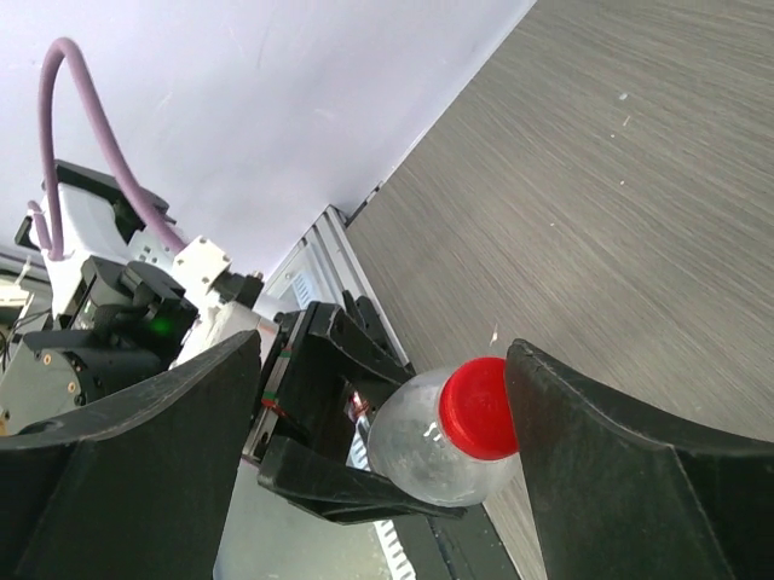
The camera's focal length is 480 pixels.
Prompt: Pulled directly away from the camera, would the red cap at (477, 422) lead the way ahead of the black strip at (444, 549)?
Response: No

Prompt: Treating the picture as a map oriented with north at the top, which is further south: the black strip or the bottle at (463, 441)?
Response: The black strip

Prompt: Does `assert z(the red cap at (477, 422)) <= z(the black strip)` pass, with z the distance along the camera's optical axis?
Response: Yes

